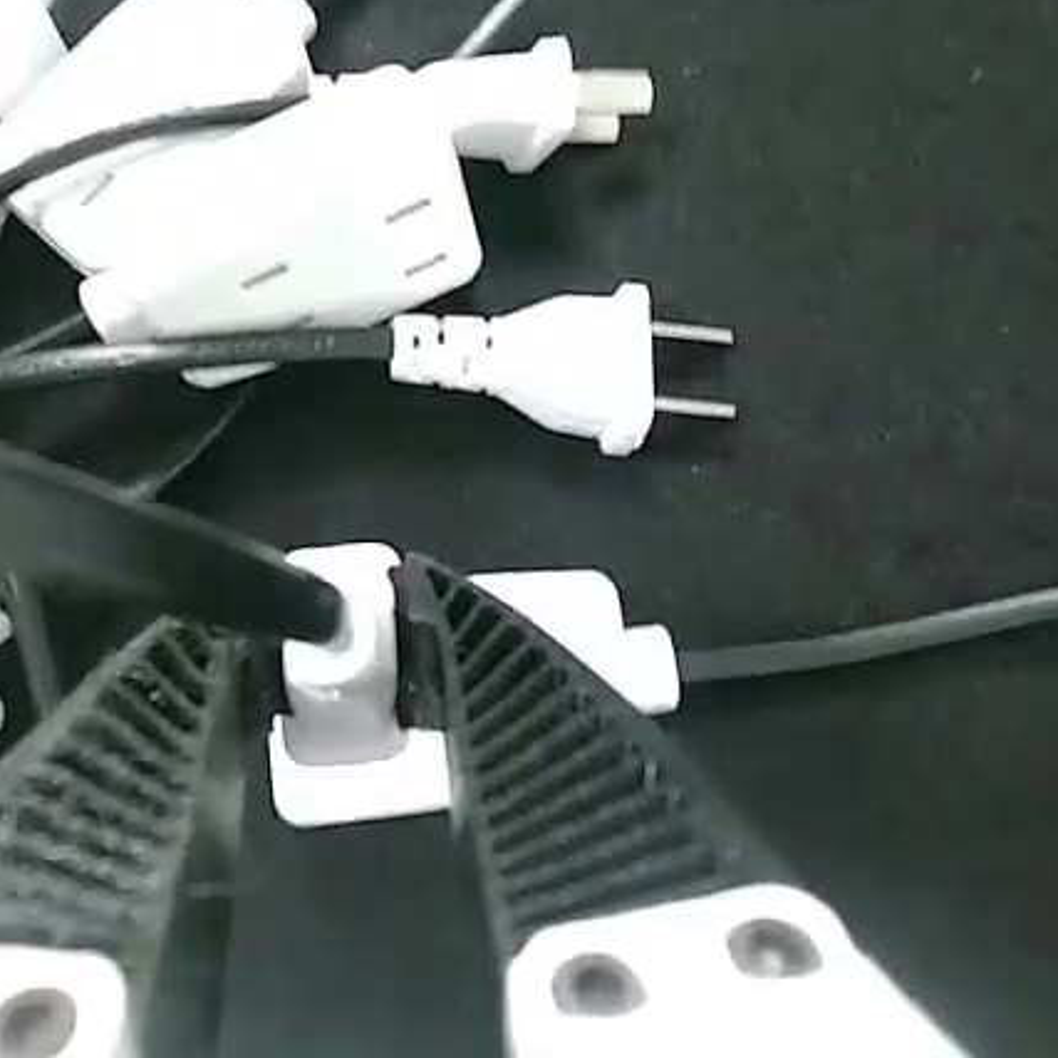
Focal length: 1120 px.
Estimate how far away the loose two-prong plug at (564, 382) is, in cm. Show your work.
Actual size ~ 2.1 cm
Endpoints: (553, 298), (572, 436)
Apparent size = sqrt((572 - 553)**2 + (436 - 298)**2) = 139 px
Distance from the camera = focal length * actual size / apparent size = 1120 * 2.1 / 139 = 16.9 cm
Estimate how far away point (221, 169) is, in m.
0.156
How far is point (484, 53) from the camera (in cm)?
18.8
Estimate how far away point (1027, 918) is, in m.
0.154
